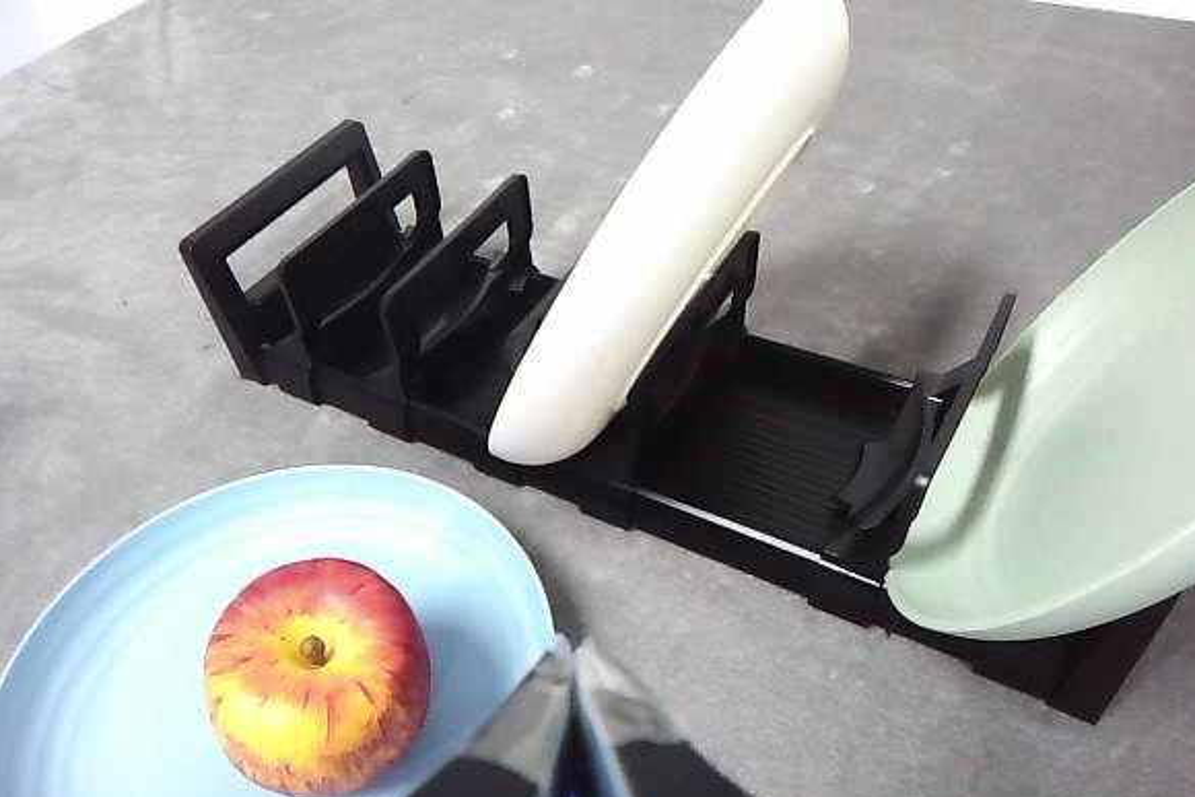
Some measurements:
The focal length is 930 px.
Ignore everything else; how wide is the apple? Answer: Something like 6.7 centimeters.
Please determine how far apart the rack at x=763, y=445 and the green plate at x=1084, y=482 are. Answer: Just about 12.7 centimeters.
distance from the cream plate at x=683, y=225 to the apple at x=320, y=678? Answer: Somewhere around 16.6 centimeters.
What's farther from the viewpoint: the cream plate at x=683, y=225 or the green plate at x=1084, y=482? Answer: That would be the green plate.
